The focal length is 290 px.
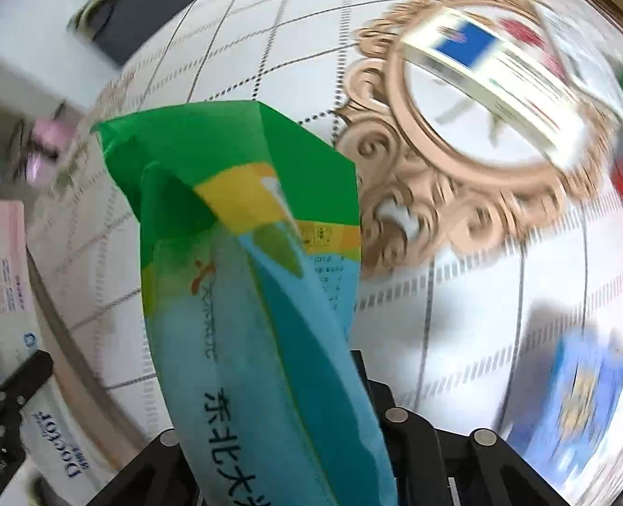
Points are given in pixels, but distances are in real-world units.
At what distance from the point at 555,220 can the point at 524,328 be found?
6.4 centimetres

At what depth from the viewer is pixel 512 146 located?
129 millimetres

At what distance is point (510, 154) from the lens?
0.424 feet

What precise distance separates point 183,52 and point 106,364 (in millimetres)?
272

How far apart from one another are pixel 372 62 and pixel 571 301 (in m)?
0.185

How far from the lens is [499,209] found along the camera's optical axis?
127mm

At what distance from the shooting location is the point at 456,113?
0.137 m

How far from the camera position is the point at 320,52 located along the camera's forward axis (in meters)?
0.163

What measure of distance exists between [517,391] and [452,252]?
3.39 inches

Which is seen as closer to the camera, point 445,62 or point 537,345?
point 537,345

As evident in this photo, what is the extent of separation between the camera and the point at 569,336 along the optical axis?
0.367ft

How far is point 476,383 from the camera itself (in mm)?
119

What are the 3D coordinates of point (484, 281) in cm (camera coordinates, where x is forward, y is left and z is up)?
(12.4, -8.4, -1.2)

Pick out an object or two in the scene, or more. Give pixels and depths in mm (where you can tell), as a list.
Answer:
- box (489, 78): 133 mm
- table (470, 304): 124 mm
- green-and-blue bag (254, 323)

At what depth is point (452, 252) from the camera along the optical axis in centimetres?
12.9

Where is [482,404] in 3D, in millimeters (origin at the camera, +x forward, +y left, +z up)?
(116, -88, -75)
